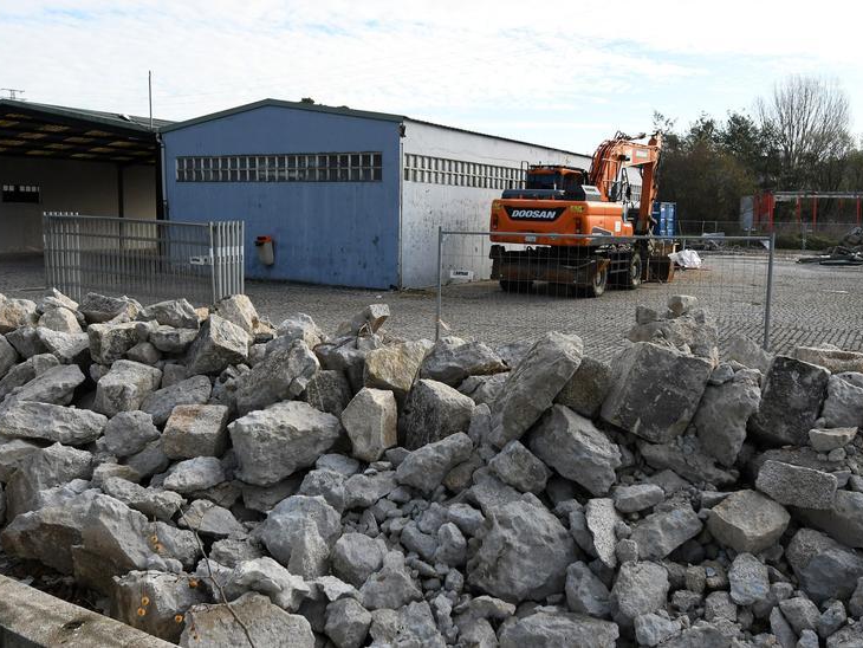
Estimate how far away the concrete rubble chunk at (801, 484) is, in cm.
457.4
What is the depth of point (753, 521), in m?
4.480
